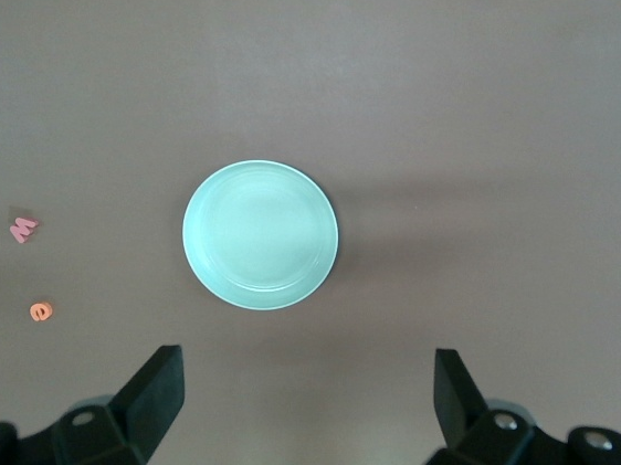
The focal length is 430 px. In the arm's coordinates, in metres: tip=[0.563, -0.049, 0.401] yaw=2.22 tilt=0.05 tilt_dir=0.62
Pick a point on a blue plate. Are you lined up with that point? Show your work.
Blue plate: at (261, 228)
Spot straight below the gripper: (330, 196)
Gap right in the image ≈ -0.091 m
Gap up in the image ≈ -0.040 m
Image right, in the arm's axes = (cos(yaw), sin(yaw)) = (cos(2.22), sin(2.22)) = (-0.605, 0.797)
Image up, in the arm's axes = (-sin(yaw), cos(yaw)) = (-0.797, -0.605)
Move = gap right × image right + gap up × image up = -0.091 × (-0.605, 0.797) + (-0.040) × (-0.797, -0.605) = (0.087, -0.048) m
New position = tip + move = (0.563, -0.049) + (0.087, -0.048) = (0.650, -0.097) m
Distance to move = √(0.087² + (-0.048)²) = 0.099 m
Lined up (within 0.02 m)? 0.099 ≥ 0.02, so no
